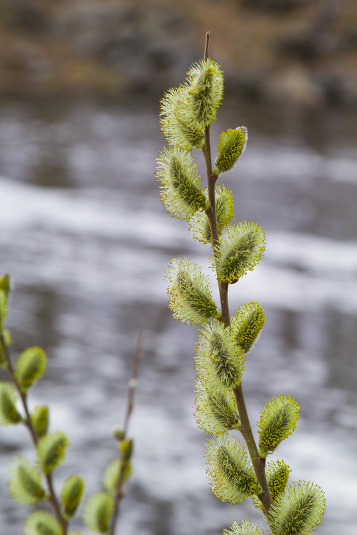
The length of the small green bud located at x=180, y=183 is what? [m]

~0.030 m.

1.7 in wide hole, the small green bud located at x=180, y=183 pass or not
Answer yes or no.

Yes.

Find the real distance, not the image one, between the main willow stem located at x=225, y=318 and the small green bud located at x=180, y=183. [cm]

~6.0 cm.

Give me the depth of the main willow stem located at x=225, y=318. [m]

~0.393 m.

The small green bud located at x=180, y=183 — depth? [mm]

~403 mm.

